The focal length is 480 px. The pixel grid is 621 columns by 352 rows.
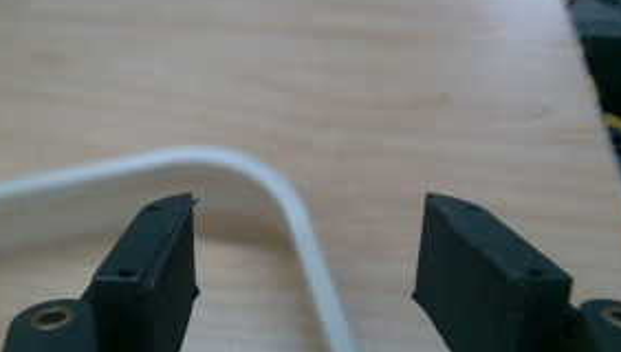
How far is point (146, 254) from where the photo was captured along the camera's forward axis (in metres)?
0.075

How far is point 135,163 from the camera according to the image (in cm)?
18.2

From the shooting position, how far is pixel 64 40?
255 mm

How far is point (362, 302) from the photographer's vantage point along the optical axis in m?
0.156

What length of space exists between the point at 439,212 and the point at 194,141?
0.133 metres

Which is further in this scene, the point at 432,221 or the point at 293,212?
the point at 293,212

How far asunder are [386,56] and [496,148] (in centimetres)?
7.5

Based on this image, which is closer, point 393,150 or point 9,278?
point 9,278

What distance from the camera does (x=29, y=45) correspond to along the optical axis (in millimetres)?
252

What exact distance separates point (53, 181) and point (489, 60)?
206 mm

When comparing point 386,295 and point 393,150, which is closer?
point 386,295

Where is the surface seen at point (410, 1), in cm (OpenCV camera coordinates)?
(5.6, -9.9, 28.1)

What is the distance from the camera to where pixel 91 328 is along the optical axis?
6.1 cm

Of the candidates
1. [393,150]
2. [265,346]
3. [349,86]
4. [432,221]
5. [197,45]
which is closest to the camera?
[432,221]

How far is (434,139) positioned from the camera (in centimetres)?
20.7

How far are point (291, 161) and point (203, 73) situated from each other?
0.075 metres

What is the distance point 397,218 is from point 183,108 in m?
0.109

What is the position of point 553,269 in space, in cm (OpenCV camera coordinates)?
(3.7, 1.4, 7.5)

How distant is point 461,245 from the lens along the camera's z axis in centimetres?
8.8

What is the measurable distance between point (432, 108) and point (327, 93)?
1.88 inches

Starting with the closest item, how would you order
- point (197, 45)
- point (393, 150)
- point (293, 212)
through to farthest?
point (293, 212) → point (393, 150) → point (197, 45)

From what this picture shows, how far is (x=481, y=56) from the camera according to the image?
0.808 feet

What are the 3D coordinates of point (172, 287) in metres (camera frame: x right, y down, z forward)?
(-0.024, 0.019, 0.079)
